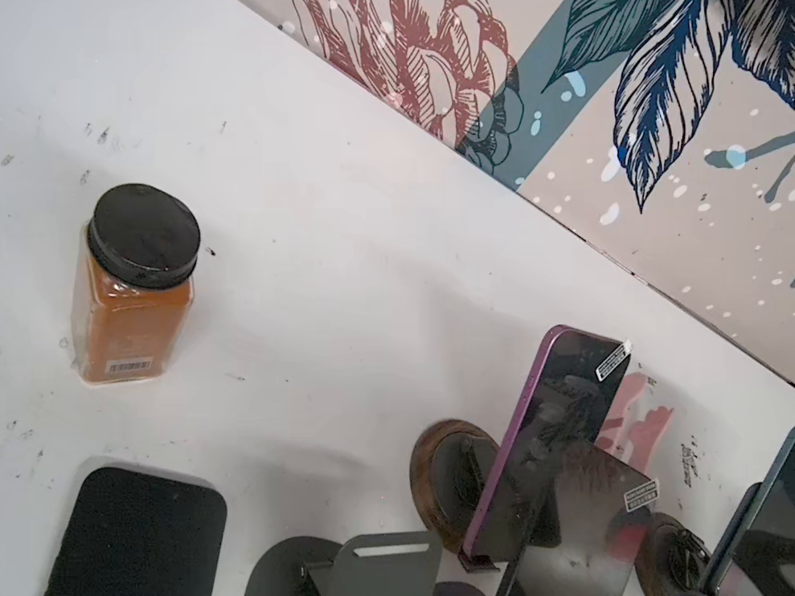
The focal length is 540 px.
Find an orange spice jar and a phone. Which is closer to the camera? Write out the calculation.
Orange spice jar: at (142, 232), depth ~ 22.3 cm
Phone: at (576, 376), depth ~ 31.4 cm
Depths: 22.3 < 31.4
Closer to the camera: orange spice jar
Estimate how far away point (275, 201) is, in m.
0.413
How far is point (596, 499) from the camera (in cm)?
28.1
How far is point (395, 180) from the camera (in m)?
0.498
